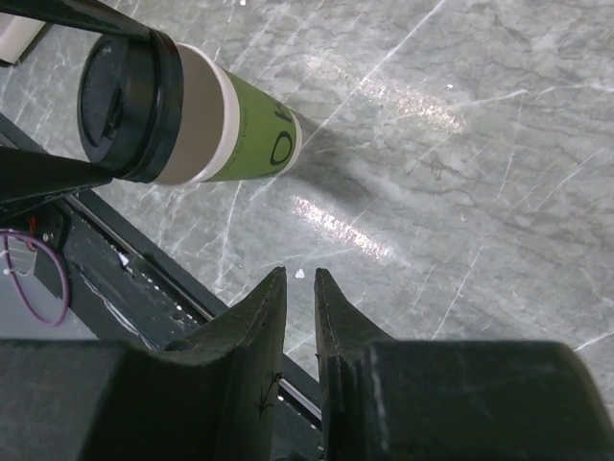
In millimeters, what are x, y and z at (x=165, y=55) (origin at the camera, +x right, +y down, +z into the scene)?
(-75, -87, 188)

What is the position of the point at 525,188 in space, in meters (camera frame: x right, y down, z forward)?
(0.133, -0.025, 0.237)

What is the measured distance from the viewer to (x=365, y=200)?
289 mm

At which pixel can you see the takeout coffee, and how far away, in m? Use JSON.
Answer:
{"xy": [206, 119], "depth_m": 0.207}

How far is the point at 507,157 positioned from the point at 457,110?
4.5 cm

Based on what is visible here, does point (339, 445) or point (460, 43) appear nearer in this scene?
point (339, 445)

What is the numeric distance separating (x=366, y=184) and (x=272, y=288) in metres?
0.18

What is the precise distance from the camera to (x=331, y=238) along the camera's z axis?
0.998ft

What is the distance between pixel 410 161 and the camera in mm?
270

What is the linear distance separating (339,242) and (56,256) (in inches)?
15.45

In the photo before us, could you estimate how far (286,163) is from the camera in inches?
11.97

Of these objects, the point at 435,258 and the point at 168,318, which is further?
the point at 168,318

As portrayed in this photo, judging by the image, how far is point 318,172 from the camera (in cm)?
30.6

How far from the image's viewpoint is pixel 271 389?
9.9cm

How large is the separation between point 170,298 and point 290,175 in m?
0.20

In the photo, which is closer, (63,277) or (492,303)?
(492,303)

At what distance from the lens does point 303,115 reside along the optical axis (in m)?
0.31

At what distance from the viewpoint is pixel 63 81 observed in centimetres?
47.1
